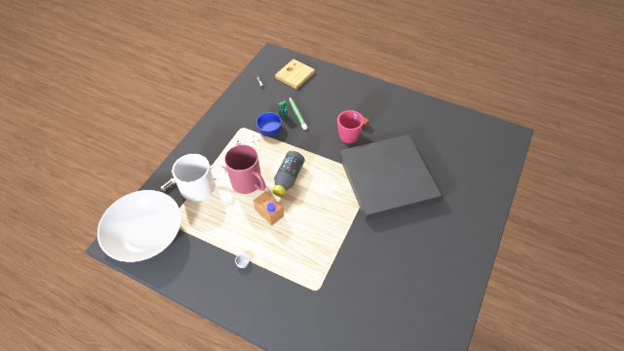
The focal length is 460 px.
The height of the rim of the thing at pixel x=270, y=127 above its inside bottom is 0.021 m.
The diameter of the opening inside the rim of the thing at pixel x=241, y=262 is 0.029 m.
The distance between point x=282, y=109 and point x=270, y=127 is 0.059 m.
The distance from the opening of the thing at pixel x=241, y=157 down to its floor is 0.092 m.
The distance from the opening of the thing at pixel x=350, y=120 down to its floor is 0.062 m.
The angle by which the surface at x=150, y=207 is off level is 37 deg.
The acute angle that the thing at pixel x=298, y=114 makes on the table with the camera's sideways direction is 68 deg.
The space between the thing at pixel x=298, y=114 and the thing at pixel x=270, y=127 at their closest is 0.052 m.
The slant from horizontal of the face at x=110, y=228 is 46 deg.
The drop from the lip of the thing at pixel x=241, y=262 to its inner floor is 0.010 m.
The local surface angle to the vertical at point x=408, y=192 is 90 deg.
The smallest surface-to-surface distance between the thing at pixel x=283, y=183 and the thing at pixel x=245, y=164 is 0.019 m.
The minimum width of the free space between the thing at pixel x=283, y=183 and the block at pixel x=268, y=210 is 0.017 m.
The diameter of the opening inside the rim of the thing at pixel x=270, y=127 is 0.066 m.
